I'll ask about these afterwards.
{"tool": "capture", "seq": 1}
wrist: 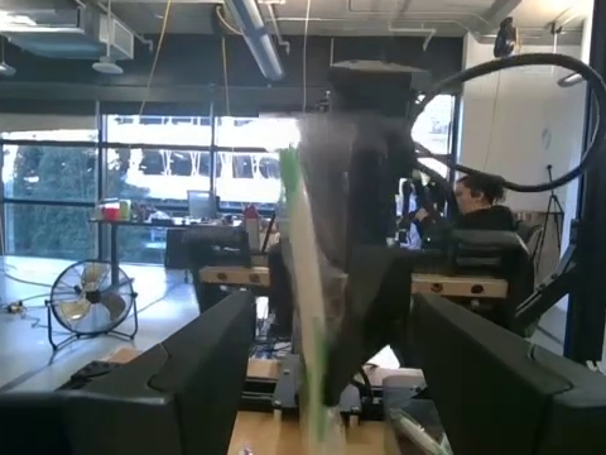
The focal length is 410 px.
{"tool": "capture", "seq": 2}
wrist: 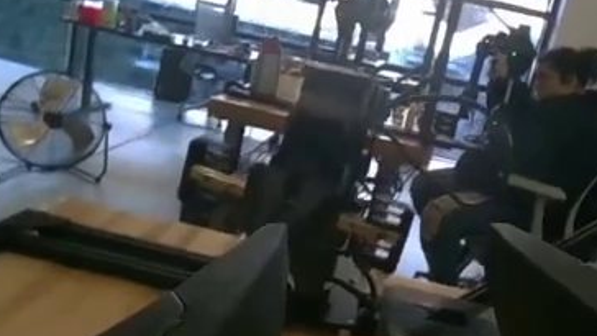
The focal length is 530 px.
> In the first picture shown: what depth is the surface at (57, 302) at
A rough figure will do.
3.0m
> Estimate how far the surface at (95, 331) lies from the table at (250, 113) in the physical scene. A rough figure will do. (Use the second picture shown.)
1.3m
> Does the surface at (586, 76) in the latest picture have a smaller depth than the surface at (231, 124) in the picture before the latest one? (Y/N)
Y
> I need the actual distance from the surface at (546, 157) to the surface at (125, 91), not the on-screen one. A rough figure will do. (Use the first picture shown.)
4.5m
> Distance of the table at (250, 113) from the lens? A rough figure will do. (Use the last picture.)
1.8m
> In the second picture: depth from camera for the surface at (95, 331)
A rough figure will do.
0.5m
